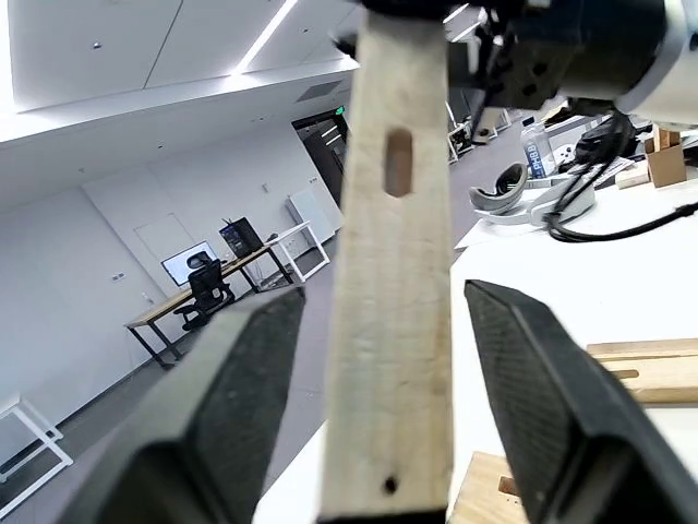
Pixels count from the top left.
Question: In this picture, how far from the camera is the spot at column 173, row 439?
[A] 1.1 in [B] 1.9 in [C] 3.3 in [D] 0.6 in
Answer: B

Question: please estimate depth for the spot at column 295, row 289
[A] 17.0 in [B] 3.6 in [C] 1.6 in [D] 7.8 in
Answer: B

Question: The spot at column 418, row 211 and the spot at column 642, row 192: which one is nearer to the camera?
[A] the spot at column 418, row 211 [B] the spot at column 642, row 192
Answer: A

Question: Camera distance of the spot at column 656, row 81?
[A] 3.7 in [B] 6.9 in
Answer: B

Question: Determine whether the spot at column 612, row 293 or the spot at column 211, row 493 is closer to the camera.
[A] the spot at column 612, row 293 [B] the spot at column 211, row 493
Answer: B

